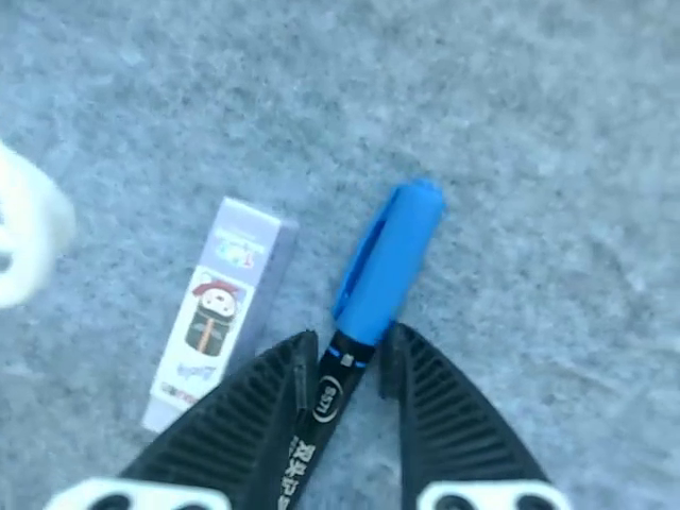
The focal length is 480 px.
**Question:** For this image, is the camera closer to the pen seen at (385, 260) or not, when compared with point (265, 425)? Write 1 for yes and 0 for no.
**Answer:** 0

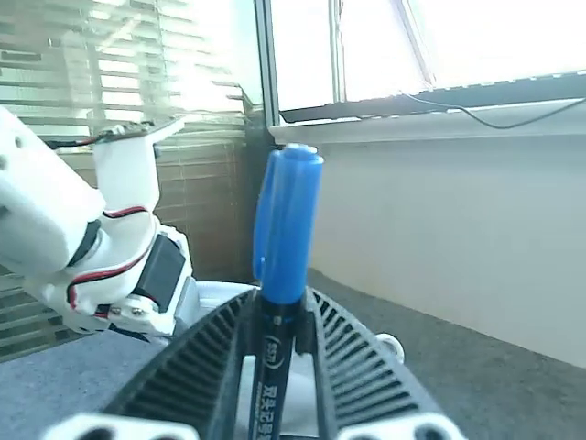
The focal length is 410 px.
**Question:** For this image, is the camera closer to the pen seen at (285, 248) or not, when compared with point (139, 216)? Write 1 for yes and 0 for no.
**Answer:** 1

